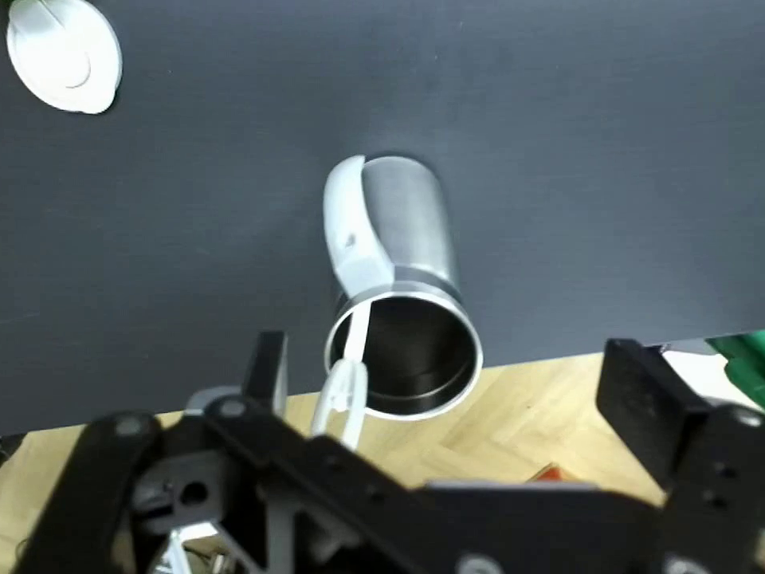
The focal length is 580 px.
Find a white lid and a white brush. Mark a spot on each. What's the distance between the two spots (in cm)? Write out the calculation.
White lid: at (66, 56), depth ≈ 45.6 cm
White brush: at (341, 391), depth ≈ 28.9 cm
Gap across the image ≈ 31.5 cm
Depth gap = 45.6 - 28.9 = 16.7 cm
Total distance = sqrt(gap across the image^2 + depth gap^2) = sqrt(31.5^2 + 16.7^2) = 35.7 cm
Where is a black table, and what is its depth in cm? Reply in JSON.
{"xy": [182, 200], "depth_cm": 52.4}
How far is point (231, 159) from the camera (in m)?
0.50
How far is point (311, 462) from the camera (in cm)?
9.2
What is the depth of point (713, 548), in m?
0.07
